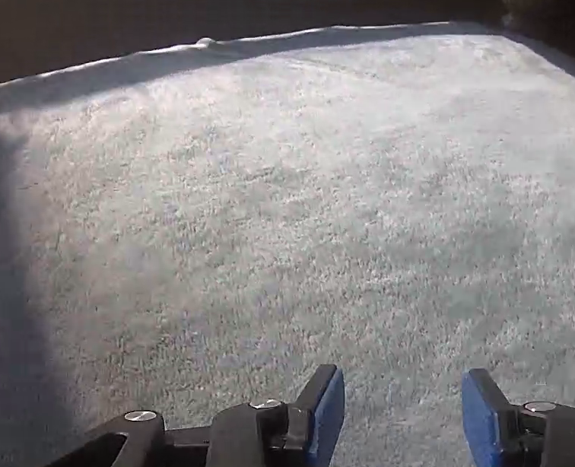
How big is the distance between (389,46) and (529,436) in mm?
571

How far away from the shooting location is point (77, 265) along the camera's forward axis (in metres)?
0.341

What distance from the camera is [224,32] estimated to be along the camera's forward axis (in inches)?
49.16

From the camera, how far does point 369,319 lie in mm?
300

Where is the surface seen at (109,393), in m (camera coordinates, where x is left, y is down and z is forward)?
(0.091, 0.078, 0.268)

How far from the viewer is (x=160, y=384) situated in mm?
272

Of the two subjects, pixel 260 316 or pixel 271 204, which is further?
pixel 271 204

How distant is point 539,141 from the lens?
451mm

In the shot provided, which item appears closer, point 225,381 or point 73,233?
point 225,381

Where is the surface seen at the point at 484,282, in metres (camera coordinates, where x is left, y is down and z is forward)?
(-0.114, 0.029, 0.319)

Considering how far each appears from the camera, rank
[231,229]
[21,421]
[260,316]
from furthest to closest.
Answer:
[231,229]
[260,316]
[21,421]

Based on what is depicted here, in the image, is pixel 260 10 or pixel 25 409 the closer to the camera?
pixel 25 409

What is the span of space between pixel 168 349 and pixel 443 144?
0.888 feet

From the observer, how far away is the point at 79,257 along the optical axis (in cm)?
34.7

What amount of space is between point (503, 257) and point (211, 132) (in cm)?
25.3

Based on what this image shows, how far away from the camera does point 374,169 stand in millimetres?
410

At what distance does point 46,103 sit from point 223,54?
7.81 inches

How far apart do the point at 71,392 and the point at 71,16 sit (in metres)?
1.104

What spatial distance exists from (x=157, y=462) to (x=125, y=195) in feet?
1.070

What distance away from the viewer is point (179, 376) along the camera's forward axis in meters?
0.275

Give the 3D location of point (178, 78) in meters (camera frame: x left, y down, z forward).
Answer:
(0.114, -0.154, 0.554)

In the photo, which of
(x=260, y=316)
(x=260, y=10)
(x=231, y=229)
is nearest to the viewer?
(x=260, y=316)

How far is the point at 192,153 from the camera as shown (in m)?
0.437
